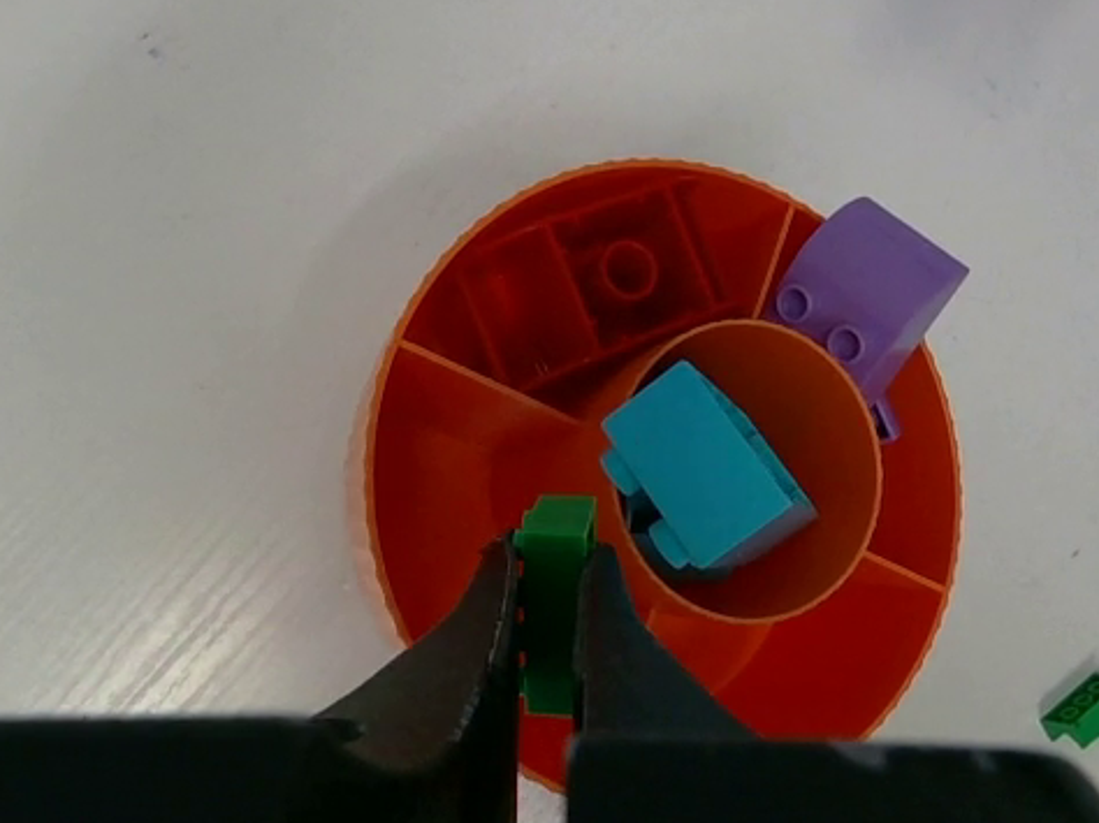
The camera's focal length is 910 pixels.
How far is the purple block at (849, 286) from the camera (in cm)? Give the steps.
Physical size ~ 3.4 cm
Edge pixels: (801, 252), (922, 338)
Apparent size = sqrt((922 - 801)**2 + (338 - 252)**2) = 148 px
Depth = focal length * physical size / apparent size = 910 * 3.4 / 148 = 20.9 cm
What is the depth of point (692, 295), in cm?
20.3
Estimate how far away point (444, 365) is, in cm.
18.6
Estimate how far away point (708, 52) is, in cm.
32.5
